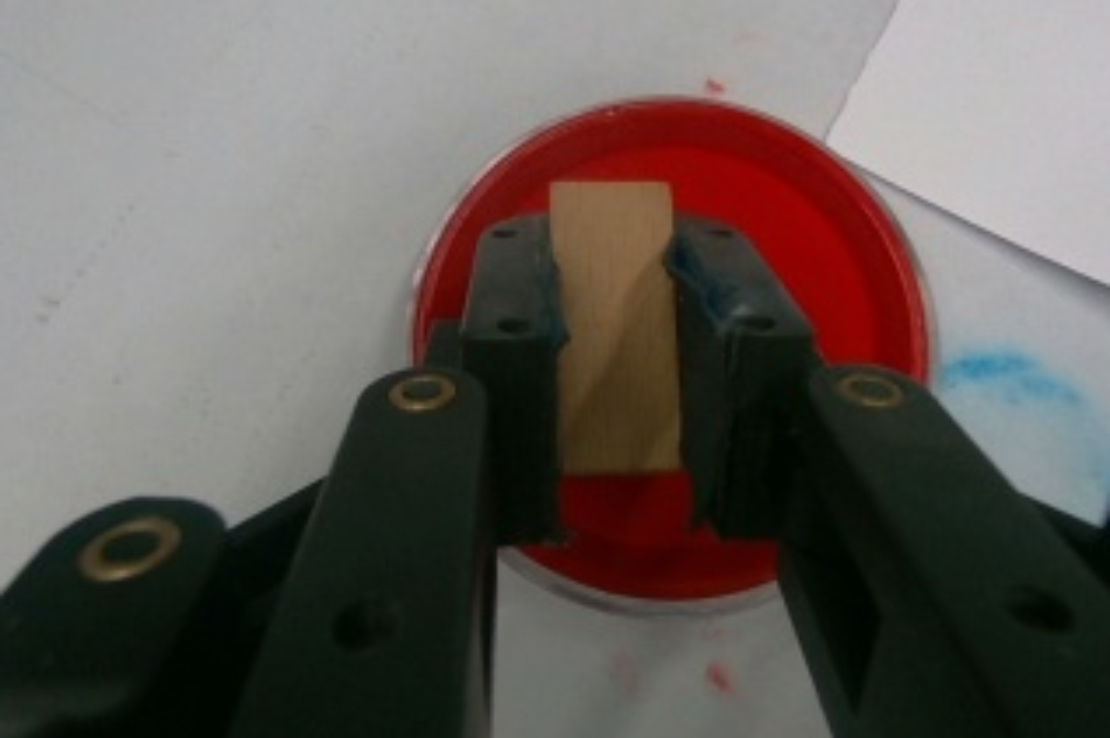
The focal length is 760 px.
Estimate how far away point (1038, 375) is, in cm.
12.3
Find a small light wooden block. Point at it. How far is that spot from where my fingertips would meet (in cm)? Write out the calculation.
Where the fingertips would meet: pixel (601, 296), depth ≈ 10.8 cm
Small light wooden block: pixel (611, 215), depth ≈ 10.3 cm
Forward = object depth − fingertip depth = 10.3 − 10.8 = -0.5 cm
Right of the fingertips ≈ 0.1 cm
Down from the fingertips ≈ -1.1 cm
Total distance = √(forward² + right² + down²) = √((-0.5)² + 0.1² + (-1.1)²) = 1.2 cm
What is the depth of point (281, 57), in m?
0.146
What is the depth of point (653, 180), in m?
0.123
